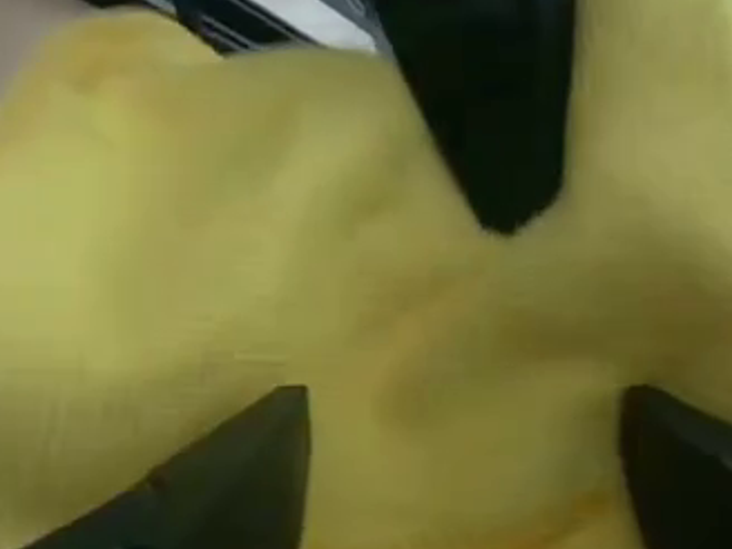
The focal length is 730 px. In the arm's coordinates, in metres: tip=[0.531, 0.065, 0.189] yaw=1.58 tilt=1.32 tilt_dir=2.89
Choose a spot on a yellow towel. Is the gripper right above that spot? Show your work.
Yellow towel: at (193, 239)
Where the gripper would land: (466, 414)
Gap right in the picture ≈ -0.041 m
Gap up in the picture ≈ 0.025 m
Picture right, in the arm's axes = (cos(yaw), sin(yaw)) = (cos(1.58), sin(1.58)) = (-0.009, 1.000)
Picture up, in the arm's axes = (-sin(yaw), cos(yaw)) = (-1.000, -0.009)
Move = gap right * picture right + gap up * picture up = -0.041 * (-0.009, 1.000) + 0.025 * (-1.000, -0.009) = (-0.025, -0.041) m
Goal = tip + move = (0.531, 0.065) + (-0.025, -0.041) = (0.506, 0.024) m
Length of the move = sqrt((-0.025)^2 + (-0.041)^2) = 0.048 m
Lined up (within 0.02 m)? 0.048 >= 0.02, so no
